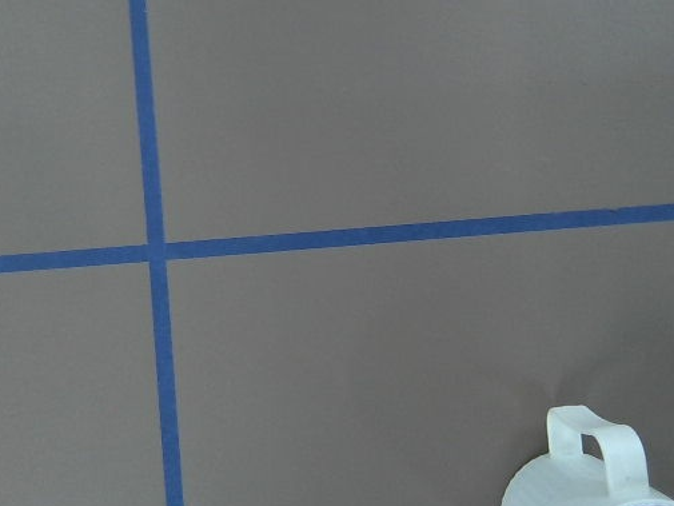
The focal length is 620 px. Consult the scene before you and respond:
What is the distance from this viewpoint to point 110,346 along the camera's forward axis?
13.91 inches

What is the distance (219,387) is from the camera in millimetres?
353

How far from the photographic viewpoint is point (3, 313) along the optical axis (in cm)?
35.3

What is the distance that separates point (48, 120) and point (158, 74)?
2.70 inches

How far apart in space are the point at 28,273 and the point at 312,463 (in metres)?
0.196

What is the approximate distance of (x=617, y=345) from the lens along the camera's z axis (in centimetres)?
35.9

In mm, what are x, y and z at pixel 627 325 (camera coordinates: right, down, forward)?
(169, 42, 360)

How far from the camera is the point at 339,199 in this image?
0.361m

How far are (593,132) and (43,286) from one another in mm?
331

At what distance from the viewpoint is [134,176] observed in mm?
359

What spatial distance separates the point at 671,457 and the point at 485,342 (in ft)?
0.415

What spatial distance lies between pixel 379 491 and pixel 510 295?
13.6cm

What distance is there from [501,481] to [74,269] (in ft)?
0.898

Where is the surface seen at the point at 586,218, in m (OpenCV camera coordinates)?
(0.145, -0.020, 0.364)

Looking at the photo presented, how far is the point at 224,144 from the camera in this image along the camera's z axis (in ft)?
1.188

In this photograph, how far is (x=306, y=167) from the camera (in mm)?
362

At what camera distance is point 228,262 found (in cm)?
35.8

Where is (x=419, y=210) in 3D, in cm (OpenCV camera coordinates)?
(4.8, -2.5, 36.2)
